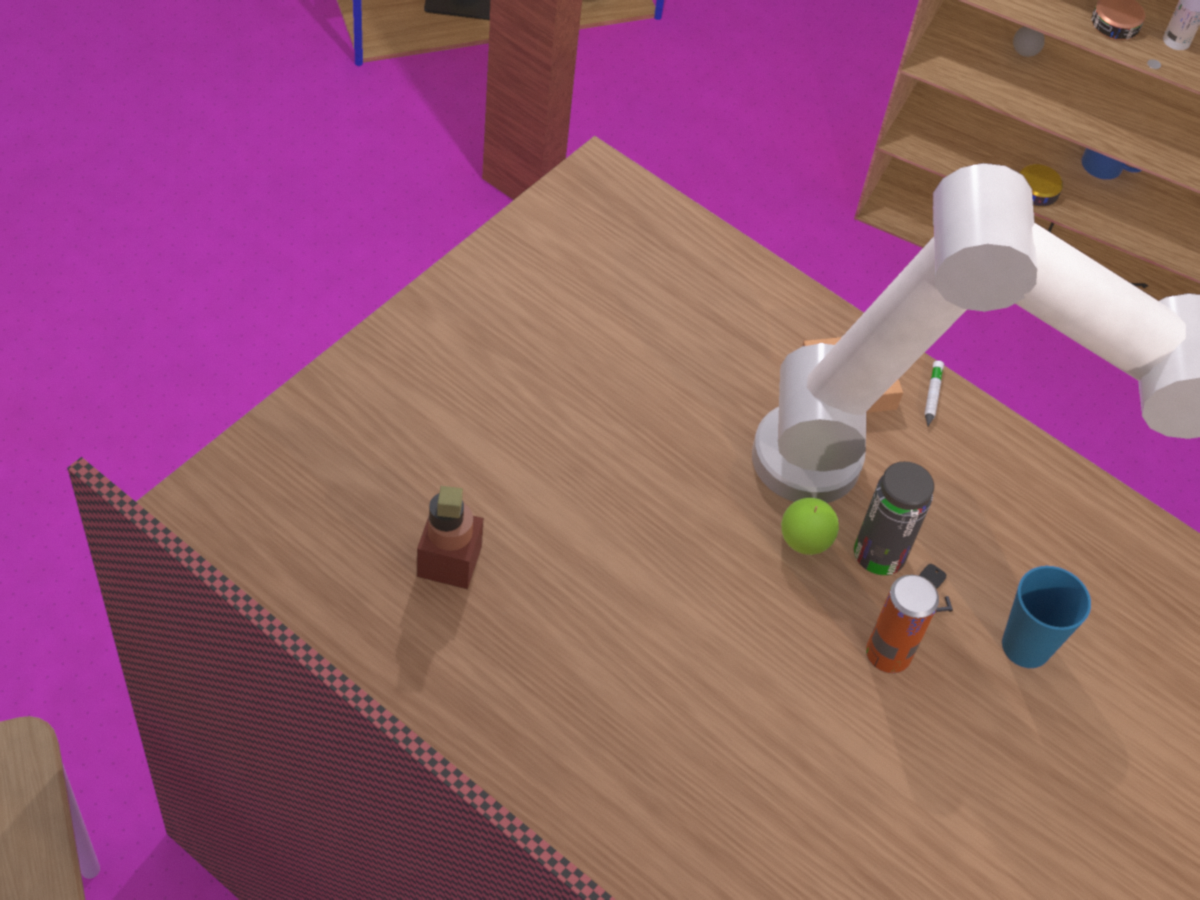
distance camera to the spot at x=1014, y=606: 2.0 meters
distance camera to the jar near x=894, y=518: 2.0 meters
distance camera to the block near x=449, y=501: 1.9 meters
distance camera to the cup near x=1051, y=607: 2.0 meters
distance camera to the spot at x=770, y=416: 2.2 meters
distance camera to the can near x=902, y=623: 1.9 meters
